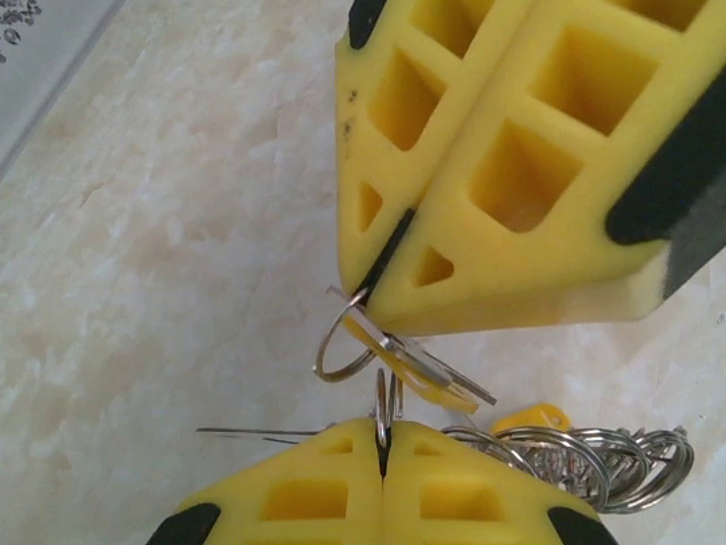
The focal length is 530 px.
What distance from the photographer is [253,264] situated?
0.37 m

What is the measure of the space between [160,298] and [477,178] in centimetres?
36.4

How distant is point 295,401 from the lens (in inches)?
12.82

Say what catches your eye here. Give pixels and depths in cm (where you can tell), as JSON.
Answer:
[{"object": "keyring", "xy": [382, 398]}, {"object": "desk", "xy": [160, 265], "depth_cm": 39.8}, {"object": "yellow-tagged key", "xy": [414, 378]}]

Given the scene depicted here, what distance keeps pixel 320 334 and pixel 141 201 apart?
202 millimetres

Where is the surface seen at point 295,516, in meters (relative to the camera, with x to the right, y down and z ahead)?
(-0.010, 0.034, 0.076)

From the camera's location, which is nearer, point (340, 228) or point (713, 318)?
point (340, 228)

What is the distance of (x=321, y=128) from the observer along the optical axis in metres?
0.40

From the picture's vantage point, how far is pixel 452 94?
6.1cm

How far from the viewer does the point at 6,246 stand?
0.46 metres

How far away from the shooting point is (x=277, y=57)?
1.437 ft

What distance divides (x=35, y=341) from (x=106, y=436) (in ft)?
0.36

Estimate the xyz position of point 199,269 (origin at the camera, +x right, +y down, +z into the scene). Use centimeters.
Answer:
(-11.8, -0.2, 38.5)

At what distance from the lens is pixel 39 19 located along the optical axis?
1.697ft

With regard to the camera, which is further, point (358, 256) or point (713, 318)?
point (713, 318)

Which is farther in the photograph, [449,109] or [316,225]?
[316,225]

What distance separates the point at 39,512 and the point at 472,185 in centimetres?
40.8

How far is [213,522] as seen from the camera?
62 millimetres
